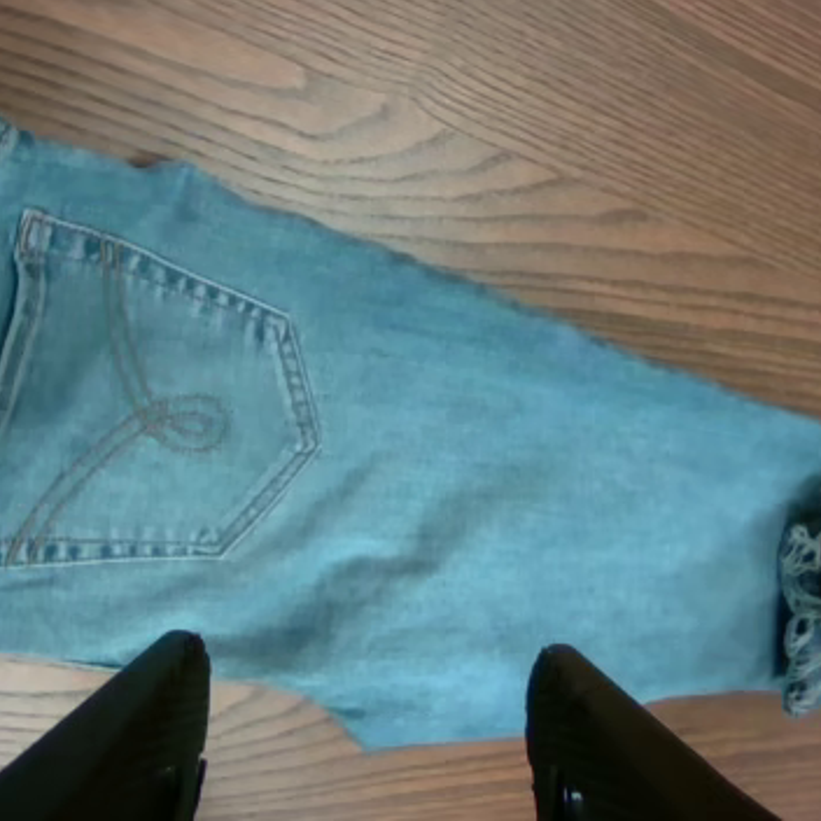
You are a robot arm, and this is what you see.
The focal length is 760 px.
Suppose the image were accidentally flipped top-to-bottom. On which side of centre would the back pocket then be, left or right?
left
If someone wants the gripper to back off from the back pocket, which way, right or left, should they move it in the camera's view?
right
